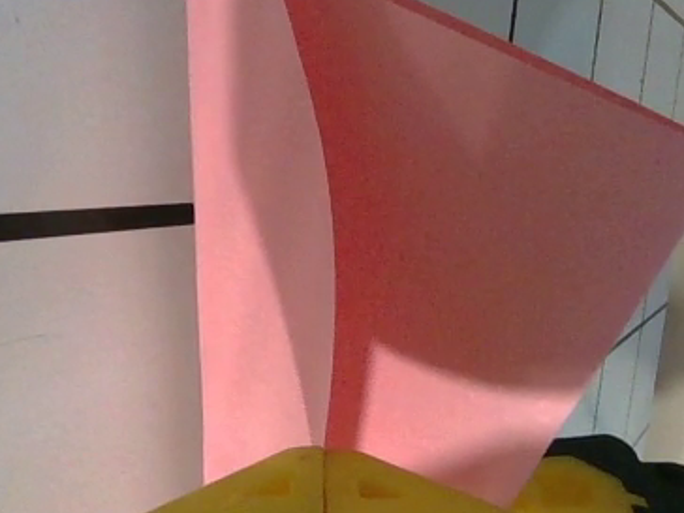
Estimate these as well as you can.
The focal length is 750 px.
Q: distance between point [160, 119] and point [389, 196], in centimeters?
4.0 cm

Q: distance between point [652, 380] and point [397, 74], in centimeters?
55.6 cm

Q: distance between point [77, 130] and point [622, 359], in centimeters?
44.3 cm

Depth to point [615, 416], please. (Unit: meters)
Roughly 0.496 m.

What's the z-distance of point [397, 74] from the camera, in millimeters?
112 mm or so.

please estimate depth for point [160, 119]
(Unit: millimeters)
Approximately 122 mm.

